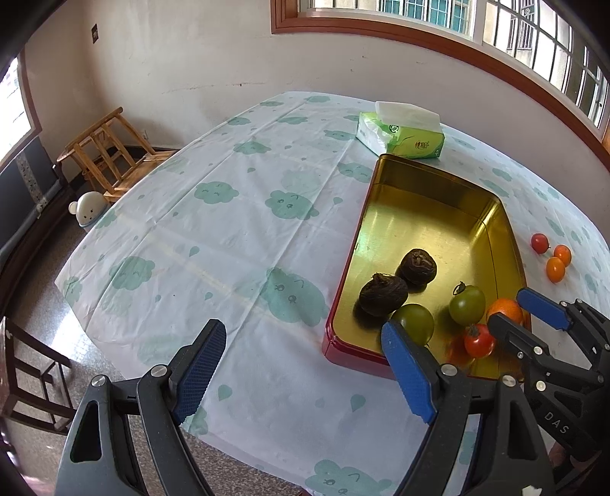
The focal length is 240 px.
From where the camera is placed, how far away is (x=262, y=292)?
0.203 metres

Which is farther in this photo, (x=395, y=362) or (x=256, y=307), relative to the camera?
(x=256, y=307)

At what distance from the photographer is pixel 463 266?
216mm

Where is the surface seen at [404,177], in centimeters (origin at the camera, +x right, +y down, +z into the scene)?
(12.9, -10.4, 26.7)

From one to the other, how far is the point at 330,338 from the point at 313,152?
0.985 ft

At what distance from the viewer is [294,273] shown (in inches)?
8.45

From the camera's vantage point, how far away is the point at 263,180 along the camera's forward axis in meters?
0.298

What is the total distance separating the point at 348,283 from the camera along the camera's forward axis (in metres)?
0.206

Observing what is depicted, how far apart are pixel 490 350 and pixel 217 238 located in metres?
0.285

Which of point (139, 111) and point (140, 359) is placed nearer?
point (140, 359)

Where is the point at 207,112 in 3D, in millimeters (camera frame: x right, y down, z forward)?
(-532, -818, 1046)

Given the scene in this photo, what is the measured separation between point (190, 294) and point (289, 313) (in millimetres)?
95

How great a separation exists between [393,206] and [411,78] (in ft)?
2.235

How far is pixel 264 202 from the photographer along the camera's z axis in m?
0.272

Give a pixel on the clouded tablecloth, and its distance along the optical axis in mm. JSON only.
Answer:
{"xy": [244, 237], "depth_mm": 240}

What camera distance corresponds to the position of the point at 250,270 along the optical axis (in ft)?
0.708

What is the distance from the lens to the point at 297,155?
338 millimetres

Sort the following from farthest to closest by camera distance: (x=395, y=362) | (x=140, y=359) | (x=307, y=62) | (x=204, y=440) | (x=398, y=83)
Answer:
1. (x=307, y=62)
2. (x=398, y=83)
3. (x=140, y=359)
4. (x=204, y=440)
5. (x=395, y=362)
